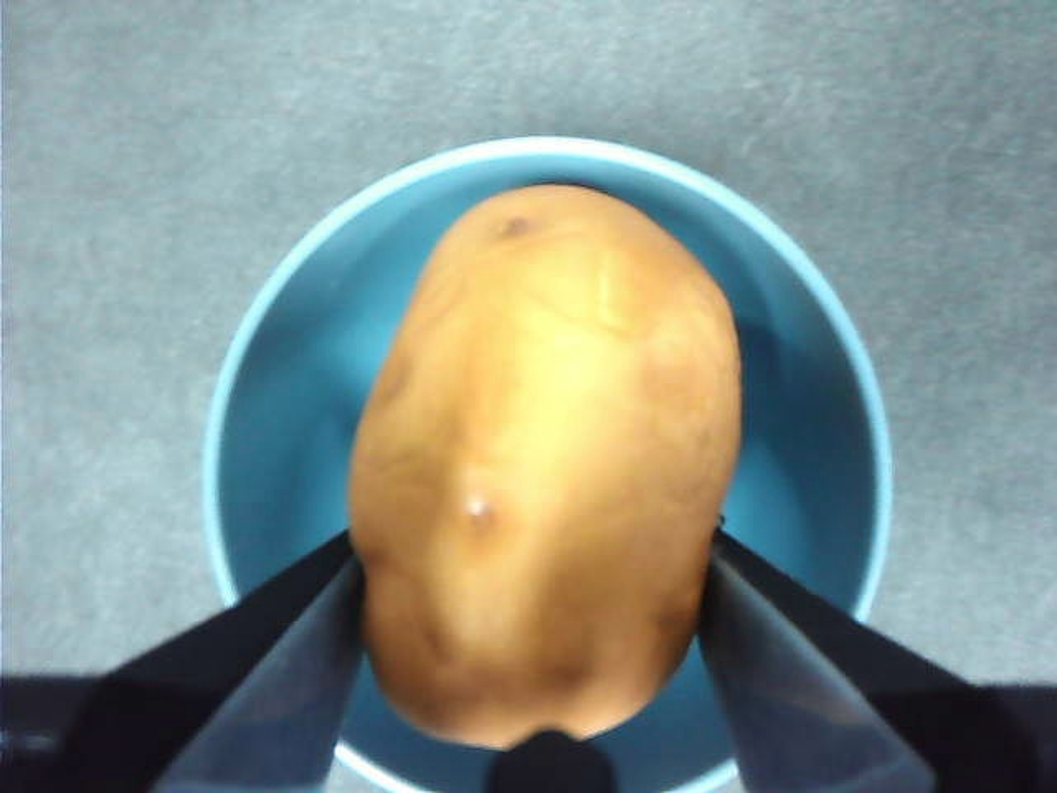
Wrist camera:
The object referred to as the potato at pixel <545, 463> is roughly 8.0 cm long.
Between the potato at pixel <545, 463> and the blue bowl at pixel <281, 380>, the more distant from the lens is the blue bowl.
The potato at pixel <545, 463> is approximately 5.4 cm in width.
